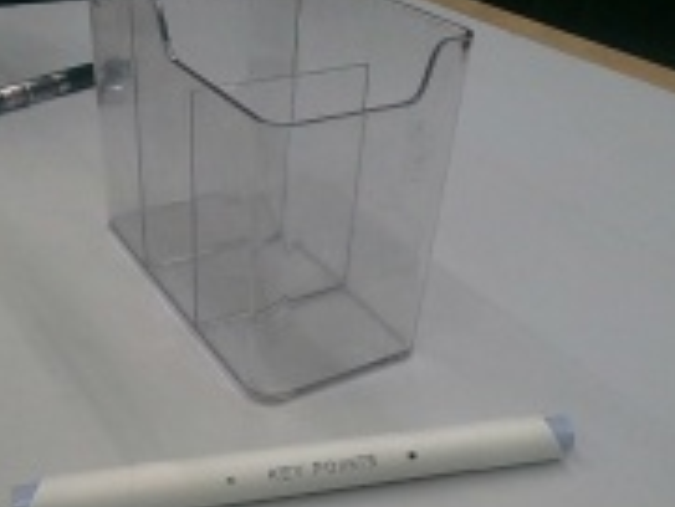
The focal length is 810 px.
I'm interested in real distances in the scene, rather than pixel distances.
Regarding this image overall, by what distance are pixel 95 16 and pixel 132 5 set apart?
0.036 metres

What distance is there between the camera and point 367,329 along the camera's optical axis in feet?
0.794

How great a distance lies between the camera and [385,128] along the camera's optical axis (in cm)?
20.6

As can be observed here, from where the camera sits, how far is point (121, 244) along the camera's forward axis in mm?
301

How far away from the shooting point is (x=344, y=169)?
204 millimetres

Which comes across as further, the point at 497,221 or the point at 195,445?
the point at 497,221

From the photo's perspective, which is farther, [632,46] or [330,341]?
[632,46]

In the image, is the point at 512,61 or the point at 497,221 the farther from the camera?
the point at 512,61

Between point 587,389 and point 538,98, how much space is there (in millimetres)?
263

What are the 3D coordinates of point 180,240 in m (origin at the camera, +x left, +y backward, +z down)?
(0.049, -0.249, -0.004)

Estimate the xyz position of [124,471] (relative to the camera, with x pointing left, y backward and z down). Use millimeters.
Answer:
(52, -189, 53)

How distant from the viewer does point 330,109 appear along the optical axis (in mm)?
247

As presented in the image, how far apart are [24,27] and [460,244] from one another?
350mm

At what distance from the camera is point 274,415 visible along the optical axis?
0.230 meters

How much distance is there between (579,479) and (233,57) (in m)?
0.166

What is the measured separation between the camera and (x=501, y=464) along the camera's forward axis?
218 millimetres

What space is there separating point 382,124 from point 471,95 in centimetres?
28.6

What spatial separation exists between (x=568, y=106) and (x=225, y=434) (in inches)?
12.81

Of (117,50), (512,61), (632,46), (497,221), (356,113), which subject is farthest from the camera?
(632,46)

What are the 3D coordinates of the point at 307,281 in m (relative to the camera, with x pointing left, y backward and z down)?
(0.009, -0.217, 0.008)

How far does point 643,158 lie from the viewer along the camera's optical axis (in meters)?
0.418

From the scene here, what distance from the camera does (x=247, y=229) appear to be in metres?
0.207

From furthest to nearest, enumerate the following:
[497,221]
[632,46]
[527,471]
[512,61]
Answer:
[632,46] → [512,61] → [497,221] → [527,471]
